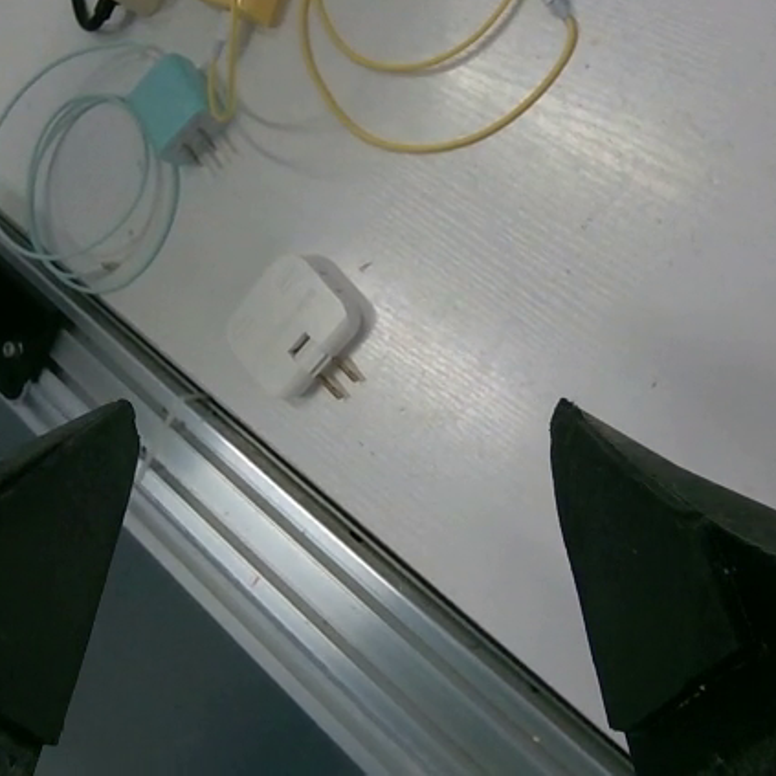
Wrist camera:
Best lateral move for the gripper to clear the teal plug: right.
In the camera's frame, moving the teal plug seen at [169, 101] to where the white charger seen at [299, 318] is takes 2.9 in to the right, 4.6 in down and 1.1 in back.
